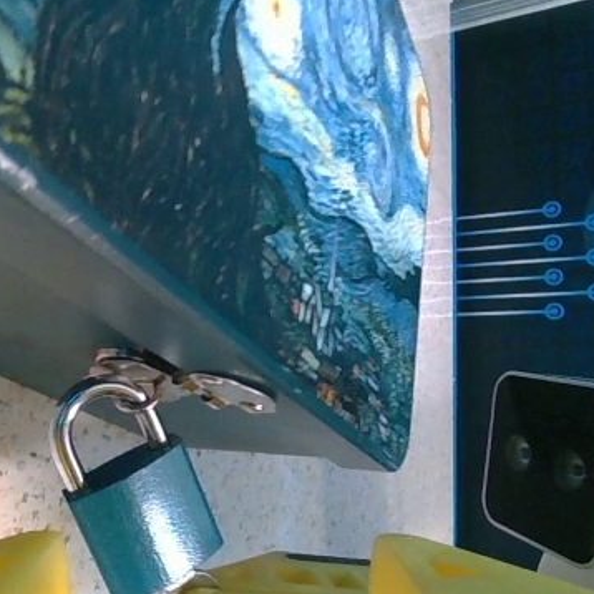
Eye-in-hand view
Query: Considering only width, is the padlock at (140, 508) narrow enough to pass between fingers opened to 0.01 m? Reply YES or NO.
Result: NO
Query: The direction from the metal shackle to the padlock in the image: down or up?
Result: down
